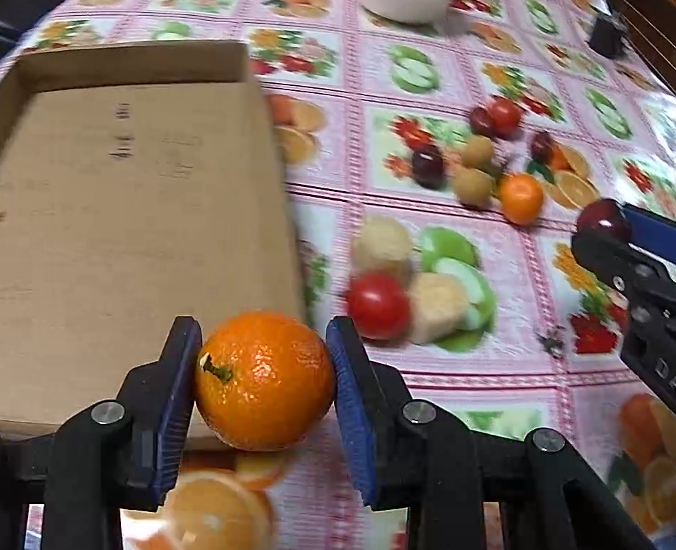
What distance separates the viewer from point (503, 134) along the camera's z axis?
1.160ft

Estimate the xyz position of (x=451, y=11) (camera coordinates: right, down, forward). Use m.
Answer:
(0.165, -0.338, 0.500)

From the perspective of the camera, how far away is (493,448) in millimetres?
79

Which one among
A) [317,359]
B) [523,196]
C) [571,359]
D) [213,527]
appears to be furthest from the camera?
[523,196]

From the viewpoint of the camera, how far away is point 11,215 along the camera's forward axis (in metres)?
0.219

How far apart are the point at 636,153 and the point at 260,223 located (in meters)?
0.401

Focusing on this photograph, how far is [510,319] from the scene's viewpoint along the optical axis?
0.246 m

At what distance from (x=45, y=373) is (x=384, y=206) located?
0.222 meters

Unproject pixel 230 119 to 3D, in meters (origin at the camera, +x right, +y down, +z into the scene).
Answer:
(-0.078, -0.114, 0.304)

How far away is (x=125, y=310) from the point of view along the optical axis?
204 mm

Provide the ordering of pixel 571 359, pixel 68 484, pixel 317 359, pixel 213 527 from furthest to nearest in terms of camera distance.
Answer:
pixel 571 359
pixel 213 527
pixel 317 359
pixel 68 484

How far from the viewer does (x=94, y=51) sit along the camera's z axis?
286mm

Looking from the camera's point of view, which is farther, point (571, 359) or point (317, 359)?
point (571, 359)

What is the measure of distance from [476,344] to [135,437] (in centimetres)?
19.7

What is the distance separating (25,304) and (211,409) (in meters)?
0.163

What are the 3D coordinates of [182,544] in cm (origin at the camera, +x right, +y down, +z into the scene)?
(-5.7, 11.2, 14.7)

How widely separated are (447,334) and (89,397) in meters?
0.184

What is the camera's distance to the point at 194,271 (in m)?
0.225

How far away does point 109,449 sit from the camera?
68mm

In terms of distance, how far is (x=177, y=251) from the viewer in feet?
0.752

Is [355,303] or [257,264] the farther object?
[257,264]

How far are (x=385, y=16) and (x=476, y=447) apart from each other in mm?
487

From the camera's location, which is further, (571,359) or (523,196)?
(523,196)
